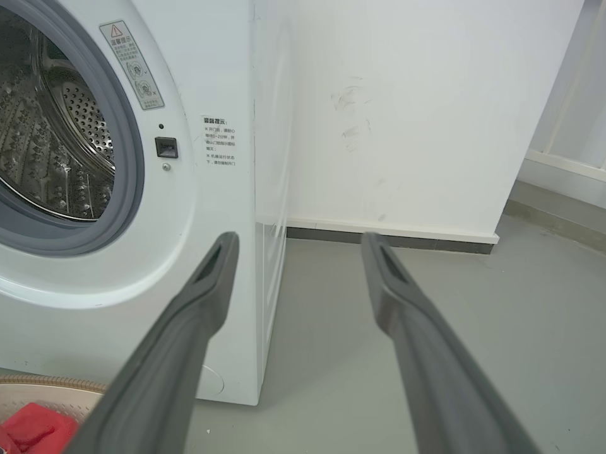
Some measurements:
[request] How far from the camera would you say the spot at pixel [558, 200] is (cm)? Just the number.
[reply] 131.4
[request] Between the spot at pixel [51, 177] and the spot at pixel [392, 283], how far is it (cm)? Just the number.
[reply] 80.8
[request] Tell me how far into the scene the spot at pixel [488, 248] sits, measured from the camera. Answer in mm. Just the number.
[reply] 1033
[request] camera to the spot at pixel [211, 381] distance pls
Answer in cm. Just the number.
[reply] 51.5
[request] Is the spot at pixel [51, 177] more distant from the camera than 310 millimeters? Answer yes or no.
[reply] Yes
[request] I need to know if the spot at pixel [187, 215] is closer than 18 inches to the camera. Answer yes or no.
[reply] Yes
